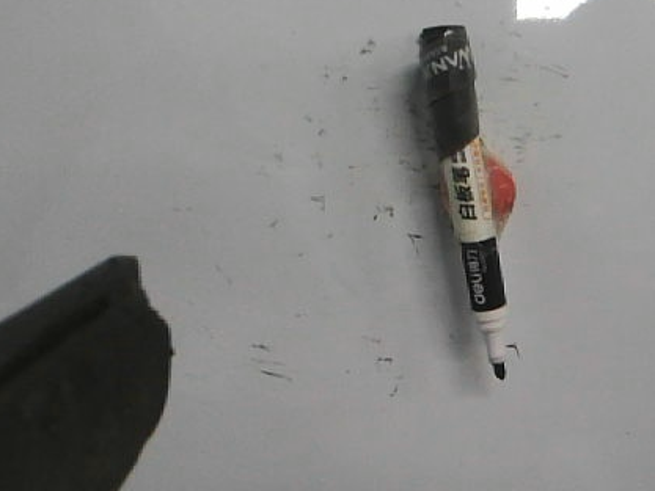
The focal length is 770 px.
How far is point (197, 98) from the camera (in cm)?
31.4
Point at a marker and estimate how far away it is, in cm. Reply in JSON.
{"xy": [445, 52], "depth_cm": 28.1}
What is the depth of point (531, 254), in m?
0.320
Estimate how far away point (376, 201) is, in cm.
31.8
